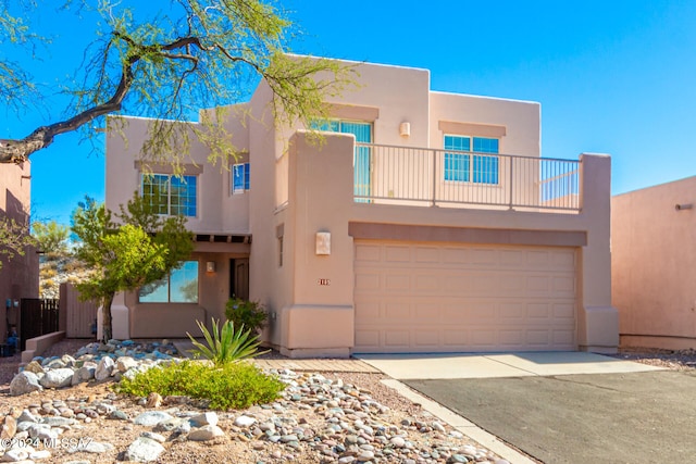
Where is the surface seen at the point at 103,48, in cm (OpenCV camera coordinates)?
(-376, -283, 991)

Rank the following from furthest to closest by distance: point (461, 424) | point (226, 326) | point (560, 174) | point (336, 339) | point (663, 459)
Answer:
point (560, 174), point (336, 339), point (226, 326), point (461, 424), point (663, 459)

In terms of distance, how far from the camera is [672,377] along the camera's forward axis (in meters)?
10.7

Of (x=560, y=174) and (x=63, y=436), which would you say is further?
(x=560, y=174)

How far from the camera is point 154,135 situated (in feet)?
36.8

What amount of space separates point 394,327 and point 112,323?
7.80 meters

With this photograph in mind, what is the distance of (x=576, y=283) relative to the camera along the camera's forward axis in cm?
1422

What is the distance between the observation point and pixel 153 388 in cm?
800

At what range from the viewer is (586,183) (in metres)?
14.2

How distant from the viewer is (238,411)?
720 cm

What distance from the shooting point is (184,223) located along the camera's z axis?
16.6 m

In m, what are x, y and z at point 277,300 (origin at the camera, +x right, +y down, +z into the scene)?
(-1.46, 1.43, 13.42)

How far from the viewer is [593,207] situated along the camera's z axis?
14273 millimetres

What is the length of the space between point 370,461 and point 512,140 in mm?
13512

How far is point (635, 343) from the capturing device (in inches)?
704

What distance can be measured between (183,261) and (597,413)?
455 inches

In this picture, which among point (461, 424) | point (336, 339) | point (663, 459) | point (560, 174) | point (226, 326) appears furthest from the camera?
point (560, 174)

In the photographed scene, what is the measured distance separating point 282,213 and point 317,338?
2825 millimetres

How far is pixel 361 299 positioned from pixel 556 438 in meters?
6.47

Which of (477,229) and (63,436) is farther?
(477,229)

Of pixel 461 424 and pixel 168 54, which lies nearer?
pixel 461 424

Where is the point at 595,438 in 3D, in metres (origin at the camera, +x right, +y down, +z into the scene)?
(2.60, 2.18, 6.78)

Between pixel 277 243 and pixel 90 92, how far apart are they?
17.0 ft
